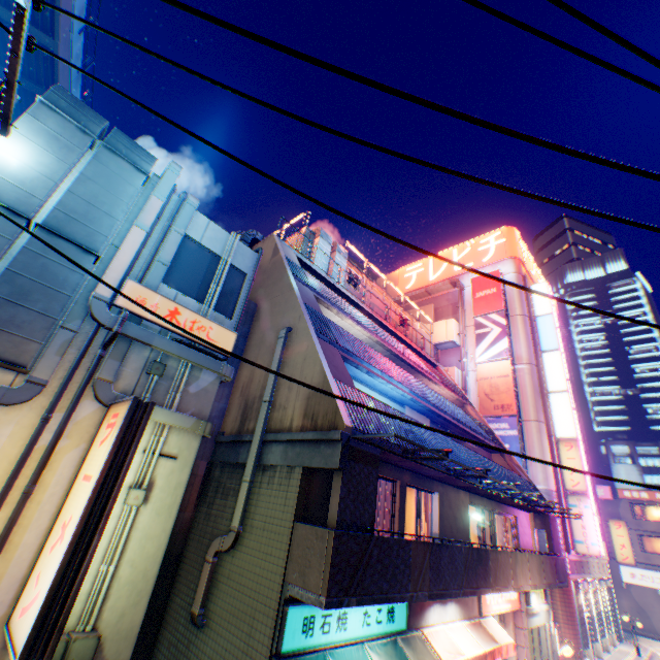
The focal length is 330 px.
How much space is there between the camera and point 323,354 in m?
9.35

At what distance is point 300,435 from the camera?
26.2 ft

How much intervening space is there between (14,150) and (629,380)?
282ft

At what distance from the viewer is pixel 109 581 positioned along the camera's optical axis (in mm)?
5965

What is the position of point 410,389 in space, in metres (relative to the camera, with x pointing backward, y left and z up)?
(-14.02, -3.44, -2.52)

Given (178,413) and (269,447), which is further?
(269,447)

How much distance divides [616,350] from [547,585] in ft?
234

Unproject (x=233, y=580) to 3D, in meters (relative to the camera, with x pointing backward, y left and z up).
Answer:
(-7.55, 2.21, -5.72)

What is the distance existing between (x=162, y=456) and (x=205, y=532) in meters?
3.37

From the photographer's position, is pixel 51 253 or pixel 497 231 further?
pixel 497 231

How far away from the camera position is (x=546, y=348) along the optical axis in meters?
27.0

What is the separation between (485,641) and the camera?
1060 cm

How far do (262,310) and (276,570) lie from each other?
8348mm

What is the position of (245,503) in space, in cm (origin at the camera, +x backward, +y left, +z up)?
(-815, 208, -429)

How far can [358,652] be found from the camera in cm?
730

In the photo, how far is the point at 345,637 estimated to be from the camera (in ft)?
23.8

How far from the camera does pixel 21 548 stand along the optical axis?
17.5 feet

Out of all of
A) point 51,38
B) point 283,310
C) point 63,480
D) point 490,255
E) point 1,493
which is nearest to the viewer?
point 1,493

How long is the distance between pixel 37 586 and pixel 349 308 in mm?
13535

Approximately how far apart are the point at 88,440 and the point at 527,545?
20.8 meters

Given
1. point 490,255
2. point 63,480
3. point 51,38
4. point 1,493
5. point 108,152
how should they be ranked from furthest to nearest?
point 490,255
point 51,38
point 108,152
point 63,480
point 1,493

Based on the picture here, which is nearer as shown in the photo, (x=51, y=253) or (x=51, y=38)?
(x=51, y=253)

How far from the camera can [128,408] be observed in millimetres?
5484
